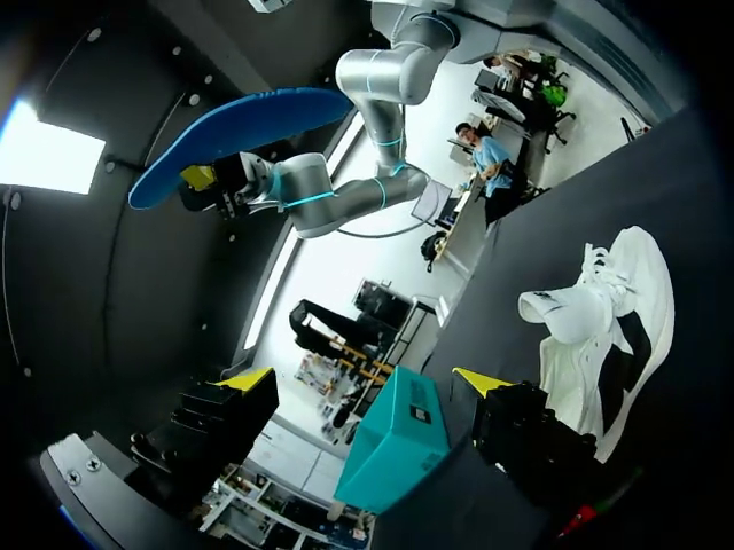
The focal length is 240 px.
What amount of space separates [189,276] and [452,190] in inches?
144.48

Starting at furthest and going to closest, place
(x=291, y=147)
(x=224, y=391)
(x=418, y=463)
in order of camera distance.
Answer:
1. (x=291, y=147)
2. (x=418, y=463)
3. (x=224, y=391)

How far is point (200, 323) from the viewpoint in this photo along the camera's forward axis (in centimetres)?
302.0

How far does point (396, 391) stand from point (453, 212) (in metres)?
2.624

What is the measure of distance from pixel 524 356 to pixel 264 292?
3.315 meters

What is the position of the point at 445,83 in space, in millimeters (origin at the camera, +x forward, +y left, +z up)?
(2976, -1391, 3429)

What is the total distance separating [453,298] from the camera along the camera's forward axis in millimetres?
3108

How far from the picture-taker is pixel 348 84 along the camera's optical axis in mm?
363

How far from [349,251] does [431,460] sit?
311.0 cm

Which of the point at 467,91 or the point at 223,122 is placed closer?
the point at 223,122

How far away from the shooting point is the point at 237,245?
3164mm

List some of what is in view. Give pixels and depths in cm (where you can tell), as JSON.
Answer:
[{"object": "insole", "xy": [240, 132], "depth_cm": 15.6}, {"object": "shoe", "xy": [596, 332]}]

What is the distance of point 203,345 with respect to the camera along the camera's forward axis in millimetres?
3215

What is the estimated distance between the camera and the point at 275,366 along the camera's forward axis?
367.5 cm

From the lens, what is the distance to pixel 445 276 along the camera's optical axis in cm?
312.8

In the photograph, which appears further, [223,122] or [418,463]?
[418,463]

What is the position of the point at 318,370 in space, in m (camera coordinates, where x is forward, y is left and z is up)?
(3.510, 0.722, -1.383)

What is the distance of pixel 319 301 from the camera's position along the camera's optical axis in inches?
136.48
